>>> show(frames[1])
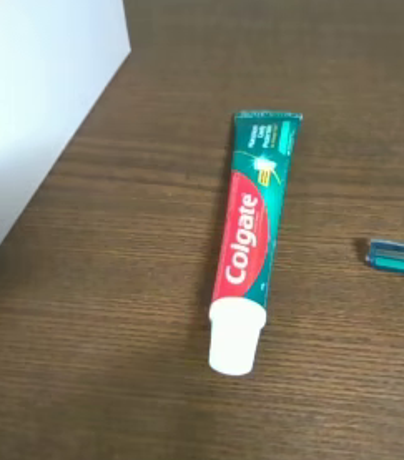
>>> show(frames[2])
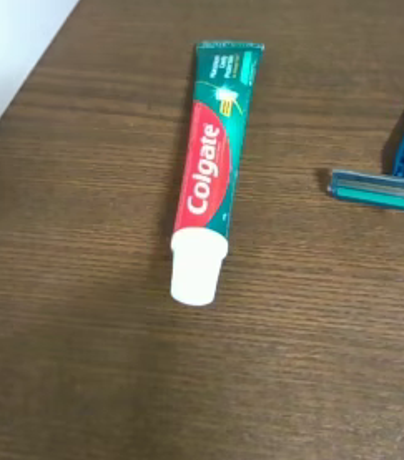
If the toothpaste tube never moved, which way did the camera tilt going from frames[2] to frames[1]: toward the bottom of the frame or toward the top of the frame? toward the top of the frame
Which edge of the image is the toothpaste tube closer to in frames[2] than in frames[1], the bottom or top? top
